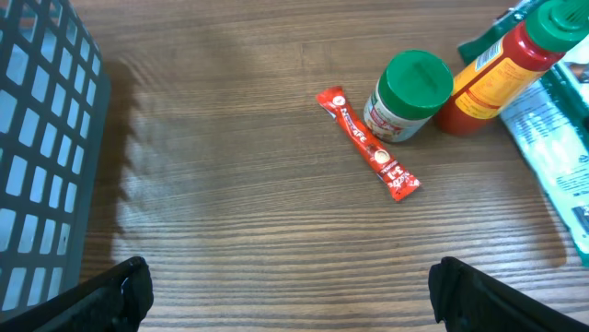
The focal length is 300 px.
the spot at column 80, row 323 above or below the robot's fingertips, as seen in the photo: Below.
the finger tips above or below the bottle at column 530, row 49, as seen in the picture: Below.
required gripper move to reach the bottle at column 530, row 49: Right 0.192 m / up 0.052 m / forward 0.188 m.
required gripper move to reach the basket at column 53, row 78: Left 0.197 m / up 0.030 m / forward 0.177 m.
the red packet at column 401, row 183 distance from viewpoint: 0.324 m.
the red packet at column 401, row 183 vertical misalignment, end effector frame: Down 0.086 m.
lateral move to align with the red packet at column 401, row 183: Right 0.116 m.
